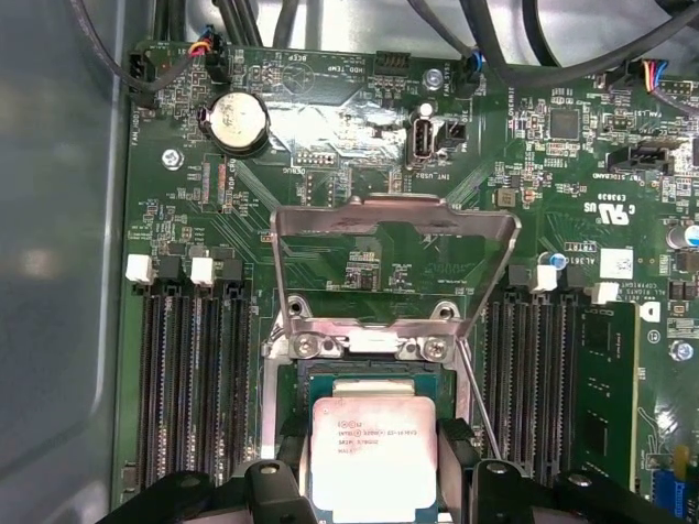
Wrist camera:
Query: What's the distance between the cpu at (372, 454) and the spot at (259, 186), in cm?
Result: 10.2 centimeters
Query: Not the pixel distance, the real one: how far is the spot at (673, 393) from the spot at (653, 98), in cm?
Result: 11.5 centimeters
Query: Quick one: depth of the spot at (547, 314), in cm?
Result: 16.0 centimeters
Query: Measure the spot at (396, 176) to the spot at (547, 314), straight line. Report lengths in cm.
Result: 7.6 centimeters
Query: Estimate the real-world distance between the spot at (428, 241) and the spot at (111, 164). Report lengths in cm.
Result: 11.7 centimeters
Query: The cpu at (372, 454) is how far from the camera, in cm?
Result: 14.5 centimeters
